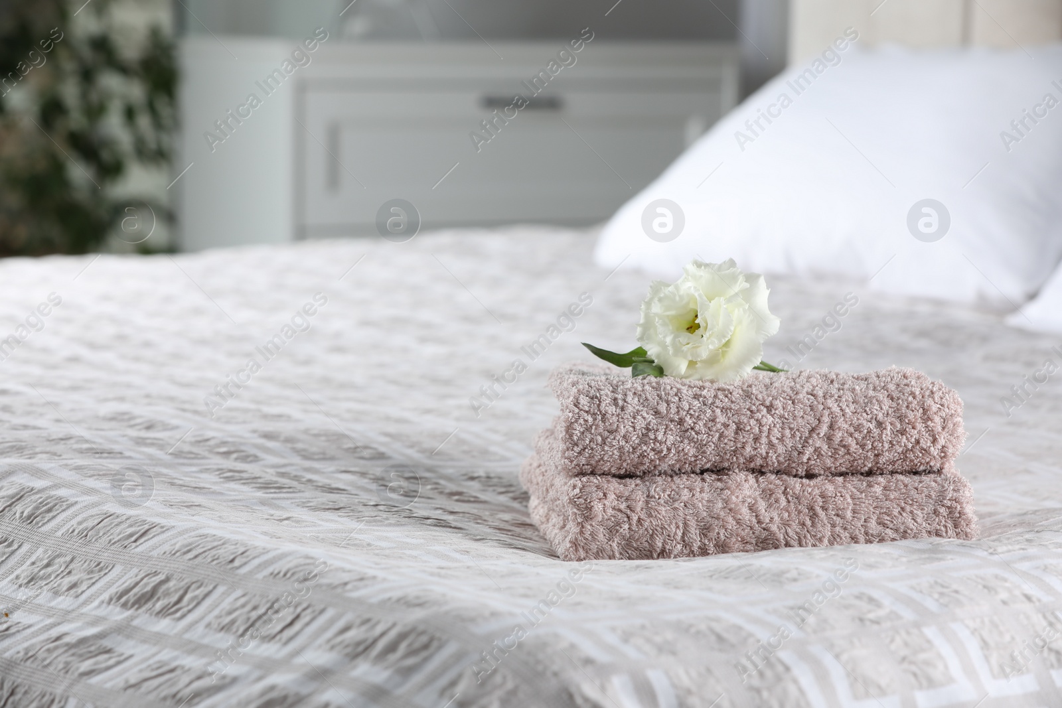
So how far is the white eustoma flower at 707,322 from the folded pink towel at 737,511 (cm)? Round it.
10 cm
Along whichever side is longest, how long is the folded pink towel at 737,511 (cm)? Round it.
22 cm
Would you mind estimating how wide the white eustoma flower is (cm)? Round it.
7 cm
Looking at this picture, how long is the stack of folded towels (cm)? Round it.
22 cm
